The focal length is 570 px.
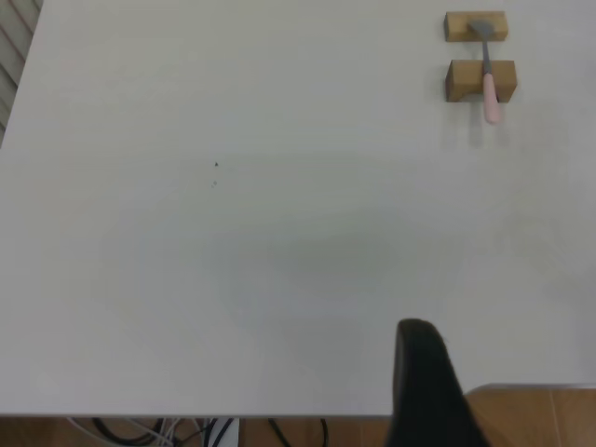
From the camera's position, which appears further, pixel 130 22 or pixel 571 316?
pixel 130 22

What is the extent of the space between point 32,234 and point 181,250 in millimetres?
139

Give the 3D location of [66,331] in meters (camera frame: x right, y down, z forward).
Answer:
(-0.200, 0.086, 0.485)

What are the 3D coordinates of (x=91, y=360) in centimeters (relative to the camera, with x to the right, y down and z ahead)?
(-17.5, 10.8, 47.4)

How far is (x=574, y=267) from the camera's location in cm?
49.5

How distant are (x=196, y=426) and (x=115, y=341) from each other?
2.780 feet

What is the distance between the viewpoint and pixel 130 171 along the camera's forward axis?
55.1 cm

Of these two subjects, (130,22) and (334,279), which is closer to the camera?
(334,279)

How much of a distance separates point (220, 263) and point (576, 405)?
107.8 cm

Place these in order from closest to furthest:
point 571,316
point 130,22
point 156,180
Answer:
point 571,316 → point 156,180 → point 130,22

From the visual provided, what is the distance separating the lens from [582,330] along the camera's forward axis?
0.471 metres

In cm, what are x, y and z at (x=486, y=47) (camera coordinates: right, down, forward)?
(18.6, -18.7, 58.6)

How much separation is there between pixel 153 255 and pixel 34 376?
13.5cm

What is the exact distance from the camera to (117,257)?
1.682 ft

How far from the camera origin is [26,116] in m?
0.583

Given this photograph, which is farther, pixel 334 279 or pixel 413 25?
pixel 413 25

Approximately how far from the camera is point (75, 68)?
0.608m

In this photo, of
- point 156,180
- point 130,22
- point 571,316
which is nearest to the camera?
point 571,316

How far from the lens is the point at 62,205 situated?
1.764 ft

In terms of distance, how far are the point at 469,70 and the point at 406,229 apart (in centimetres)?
17.1

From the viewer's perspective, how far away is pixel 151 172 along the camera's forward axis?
0.550 meters

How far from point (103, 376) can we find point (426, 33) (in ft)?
1.526

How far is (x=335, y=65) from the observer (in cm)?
60.0
